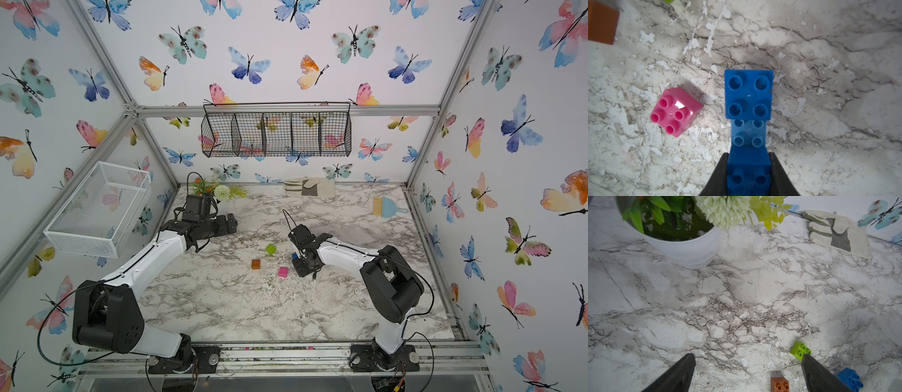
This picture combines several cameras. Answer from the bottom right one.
Along where the gripper points, the separation between its tips and the white flower pot at 683,252 is ten centimetres.
In the wrist camera frame, the gripper points at the white flower pot at 683,252 by going up.
Along the gripper's pointing direction, the green brick at 800,350 lies ahead of the fingertips by ten centimetres.
The arm's lateral step to align the jaws with the white flower pot at 683,252 is nine centimetres left.
The lateral move that lines the hand up with the green brick at 800,350 is twelve centimetres right.
